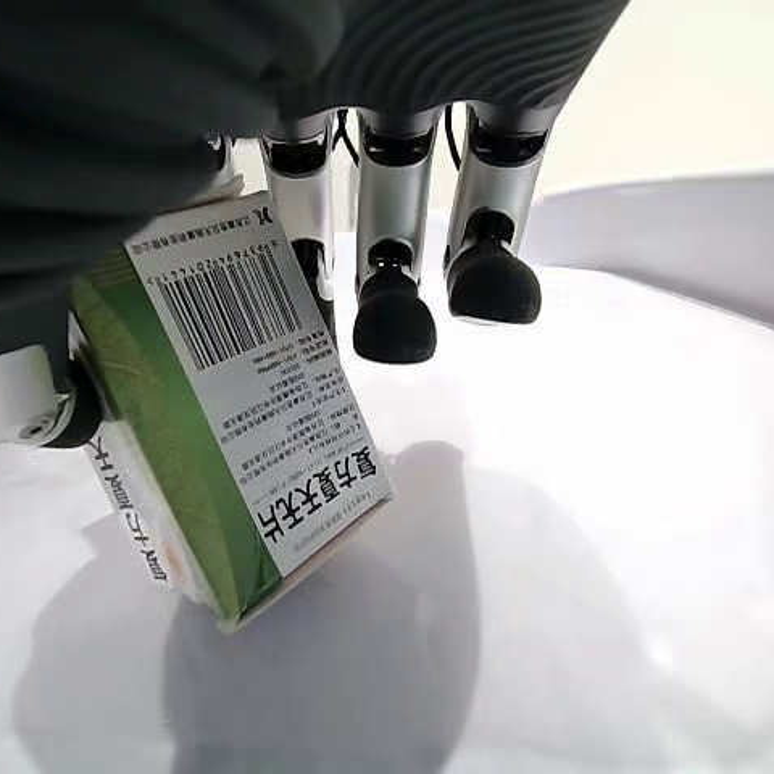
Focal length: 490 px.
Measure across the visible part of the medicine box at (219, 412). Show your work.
True size ≈ 5.0 cm
Edge pixels: (98, 467), (340, 359)
Size in the image = √((340 − 98)² + (467 − 359)²) = 265 px
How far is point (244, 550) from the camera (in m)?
0.080
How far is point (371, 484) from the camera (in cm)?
9.5
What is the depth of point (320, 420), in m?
0.090
